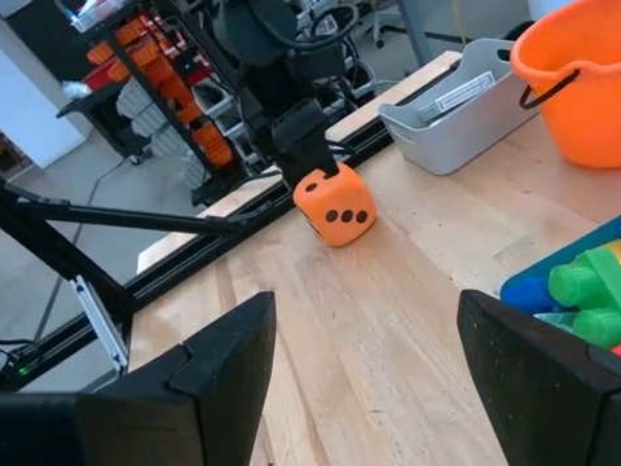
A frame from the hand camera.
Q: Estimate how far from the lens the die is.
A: 20.1 inches.
